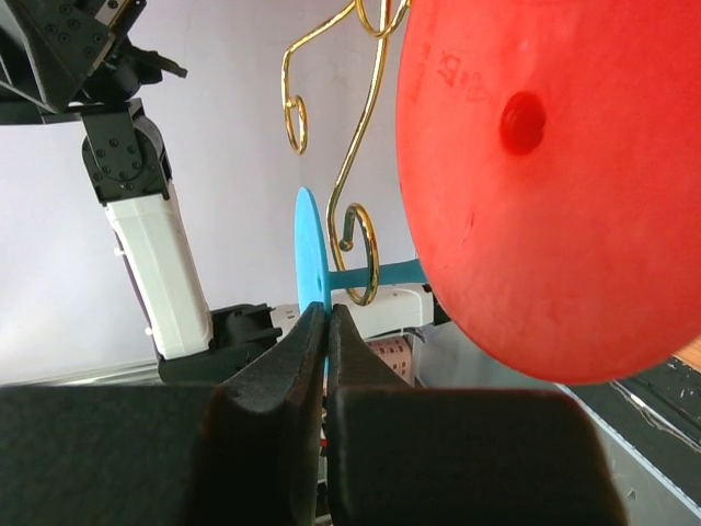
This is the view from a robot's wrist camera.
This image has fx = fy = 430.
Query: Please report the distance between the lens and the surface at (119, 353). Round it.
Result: 0.81 metres
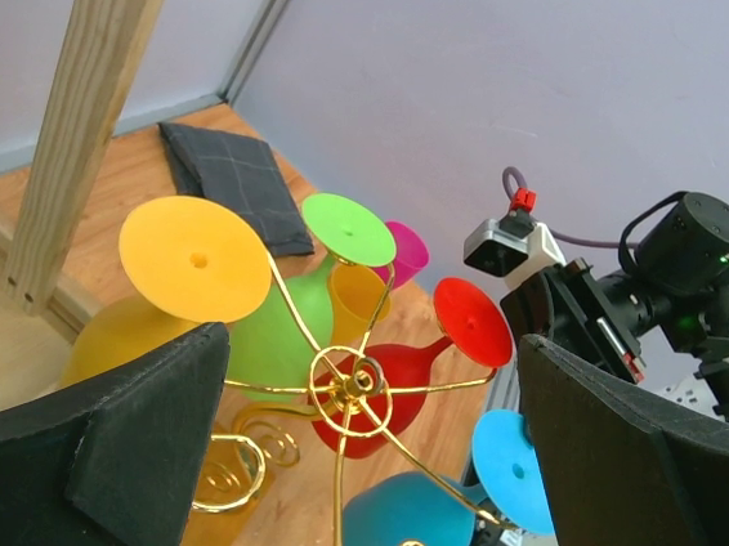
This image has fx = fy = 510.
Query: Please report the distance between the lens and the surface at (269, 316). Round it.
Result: 0.39 metres
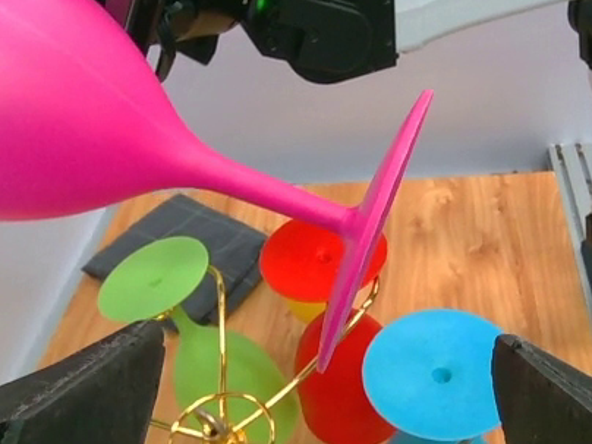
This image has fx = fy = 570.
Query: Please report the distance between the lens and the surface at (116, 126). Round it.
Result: 0.14 metres
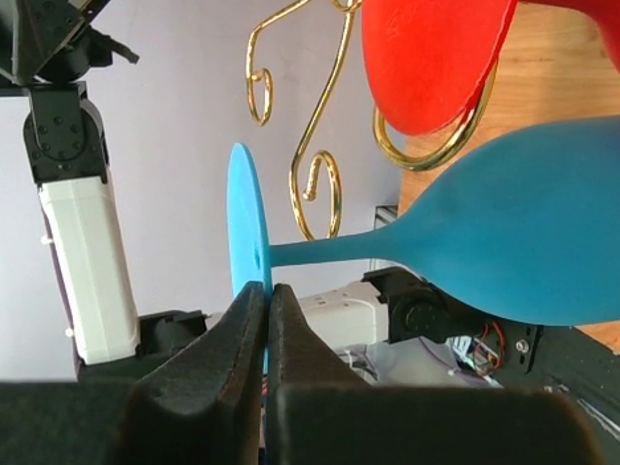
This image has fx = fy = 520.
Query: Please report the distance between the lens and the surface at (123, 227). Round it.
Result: 0.79 metres
